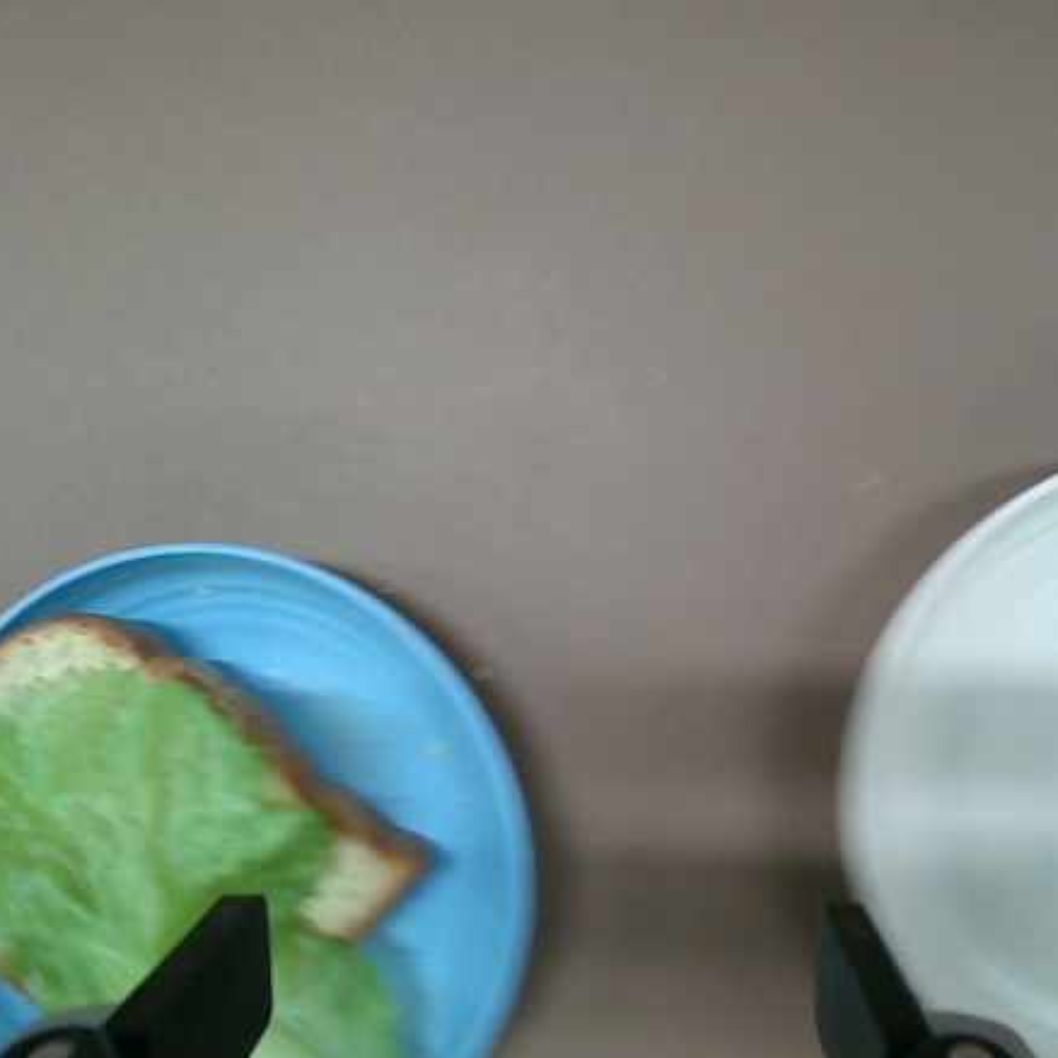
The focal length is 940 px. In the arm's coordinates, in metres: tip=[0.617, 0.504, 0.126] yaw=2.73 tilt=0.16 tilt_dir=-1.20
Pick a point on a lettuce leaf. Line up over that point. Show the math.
Lettuce leaf: pixel (107, 807)
Where the gripper would land: (624, 774)
Offset right in the image ≈ -0.137 m
Offset up in the image ≈ -0.001 m
Image right, in the arm's axes = (cos(yaw), sin(yaw)) = (cos(2.73), sin(2.73)) = (-0.916, 0.400)
Image up, in the arm's axes = (-sin(yaw), cos(yaw)) = (-0.400, -0.916)
Move = offset right × image right + offset up × image up = -0.137 × (-0.916, 0.400) + (-0.001) × (-0.400, -0.916) = (0.126, -0.054) m
Target = tip + move = (0.617, 0.504) + (0.126, -0.054) = (0.743, 0.450) m
Length of the move = √(0.126² + (-0.054)²) = 0.137 m
Already lined up (within 0.02 m)? 0.137 ≥ 0.02, so no
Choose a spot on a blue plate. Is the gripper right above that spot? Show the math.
Blue plate: pixel (358, 687)
Where the gripper would land: (624, 774)
Offset right in the image ≈ -0.081 m
Offset up in the image ≈ 0.028 m
Image right, in the arm's axes = (cos(yaw), sin(yaw)) = (cos(2.73), sin(2.73)) = (-0.916, 0.400)
Image up, in the arm's axes = (-sin(yaw), cos(yaw)) = (-0.400, -0.916)
Move = offset right × image right + offset up × image up = -0.081 × (-0.916, 0.400) + 0.028 × (-0.400, -0.916) = (0.063, -0.058) m
Target = tip + move = (0.617, 0.504) + (0.063, -0.058) = (0.680, 0.446) m
Length of the move = √(0.063² + (-0.058)²) = 0.086 m
Lined up (within 0.02 m)? 0.086 ≥ 0.02, so no
